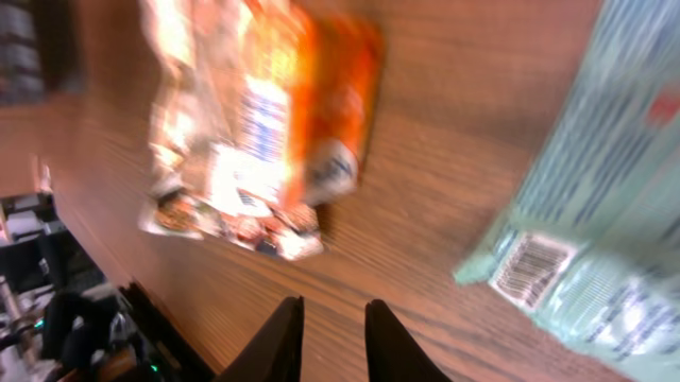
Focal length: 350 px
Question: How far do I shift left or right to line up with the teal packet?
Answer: 7.1cm to the right.

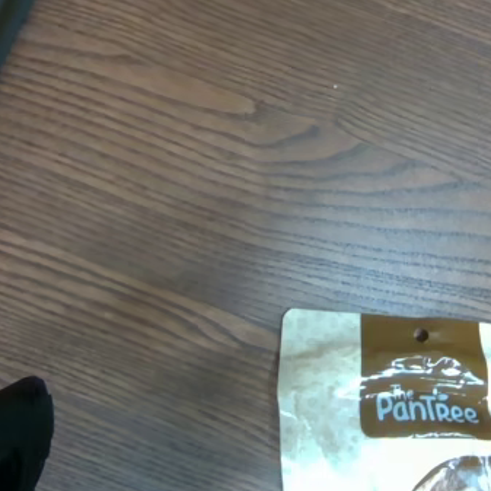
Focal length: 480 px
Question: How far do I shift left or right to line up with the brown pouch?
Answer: 6.5cm to the right.

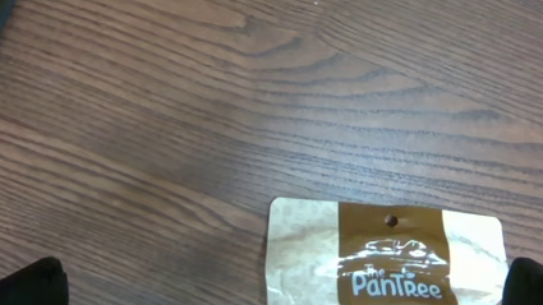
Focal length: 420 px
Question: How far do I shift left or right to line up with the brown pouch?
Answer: 6.5cm to the right.

